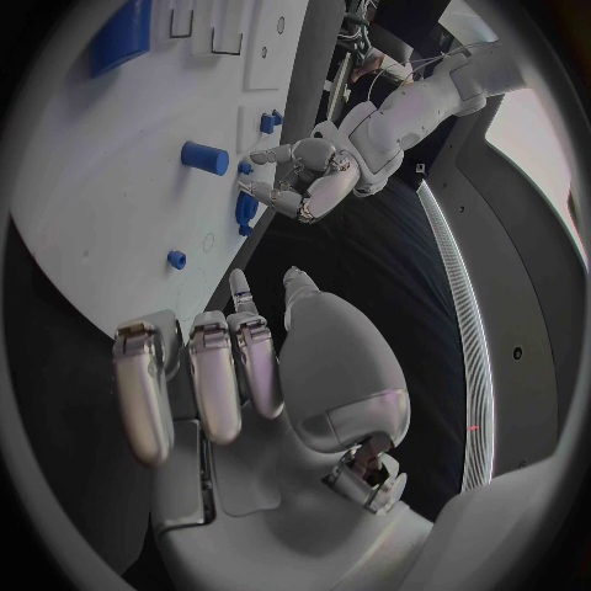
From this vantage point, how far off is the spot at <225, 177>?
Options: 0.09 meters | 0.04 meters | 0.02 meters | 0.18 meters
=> 0.18 meters
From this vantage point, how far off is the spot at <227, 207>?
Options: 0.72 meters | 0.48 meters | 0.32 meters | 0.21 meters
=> 0.21 meters
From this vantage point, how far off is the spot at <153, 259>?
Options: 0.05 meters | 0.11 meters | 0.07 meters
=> 0.11 meters
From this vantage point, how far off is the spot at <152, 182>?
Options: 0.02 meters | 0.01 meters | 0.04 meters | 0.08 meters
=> 0.08 meters
